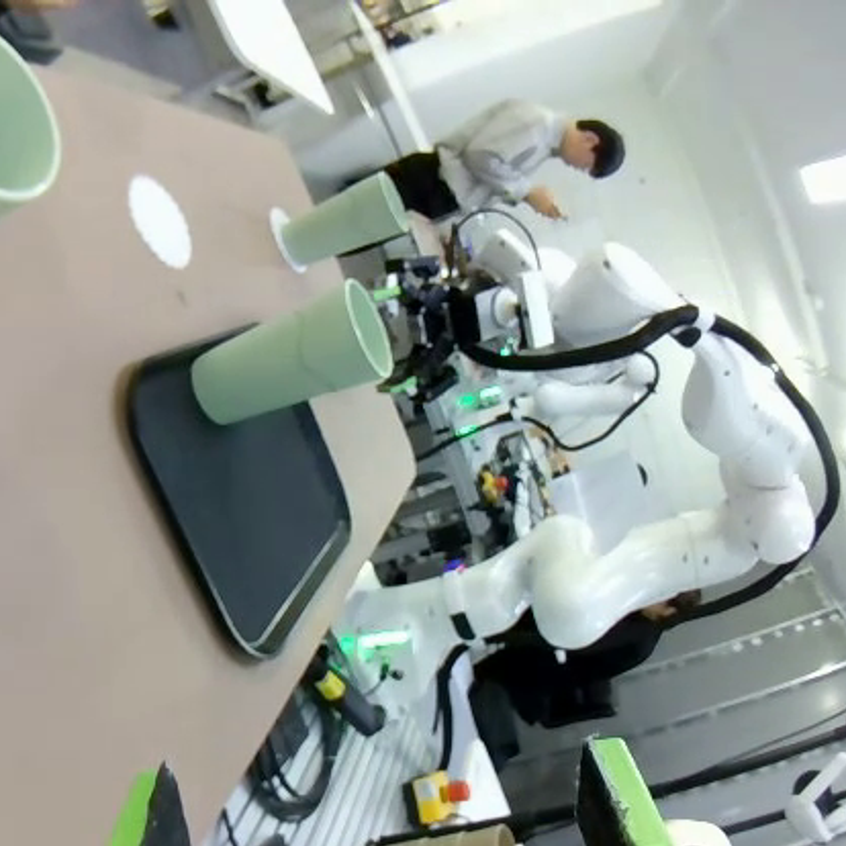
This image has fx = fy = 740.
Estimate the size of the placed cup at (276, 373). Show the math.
True size ≈ 17.2 cm
Edge pixels: (204, 410), (382, 321)
Apparent size = √((382 - 204)² + (410 - 321)²) = 199 px
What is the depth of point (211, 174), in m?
0.806
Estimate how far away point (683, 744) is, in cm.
369.6
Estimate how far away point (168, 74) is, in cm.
290.1
